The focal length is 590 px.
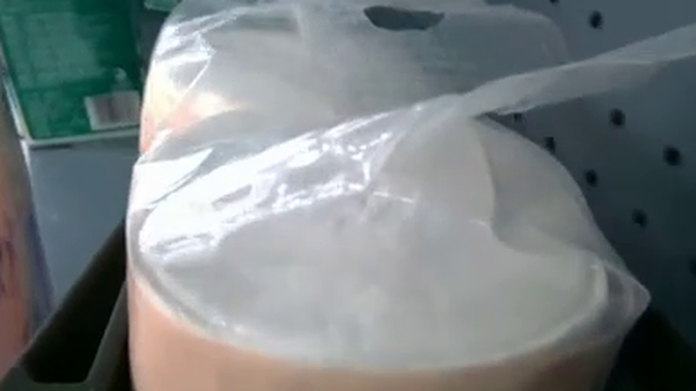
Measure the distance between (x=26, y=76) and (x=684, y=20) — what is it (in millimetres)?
413

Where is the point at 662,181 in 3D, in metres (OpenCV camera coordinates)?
(0.108, -0.005, 0.213)

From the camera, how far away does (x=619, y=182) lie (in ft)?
0.75

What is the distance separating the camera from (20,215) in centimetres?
17.4

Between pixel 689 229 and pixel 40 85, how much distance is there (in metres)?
0.42

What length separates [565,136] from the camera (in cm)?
25.4

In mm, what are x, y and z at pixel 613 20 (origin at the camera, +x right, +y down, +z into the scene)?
(98, -64, 229)

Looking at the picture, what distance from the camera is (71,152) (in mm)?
442

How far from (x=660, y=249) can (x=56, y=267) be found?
0.31m

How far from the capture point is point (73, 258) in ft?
1.14

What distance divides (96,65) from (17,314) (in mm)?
326

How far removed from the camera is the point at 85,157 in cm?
43.8

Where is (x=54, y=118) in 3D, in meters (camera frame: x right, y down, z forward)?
(-0.233, -0.062, 0.447)

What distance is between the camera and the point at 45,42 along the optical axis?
41.1 cm

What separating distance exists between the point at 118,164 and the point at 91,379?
0.39 metres

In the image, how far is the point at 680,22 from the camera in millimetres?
203

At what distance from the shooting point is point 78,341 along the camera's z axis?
3.50 inches

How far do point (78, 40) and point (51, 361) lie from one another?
39.4 centimetres
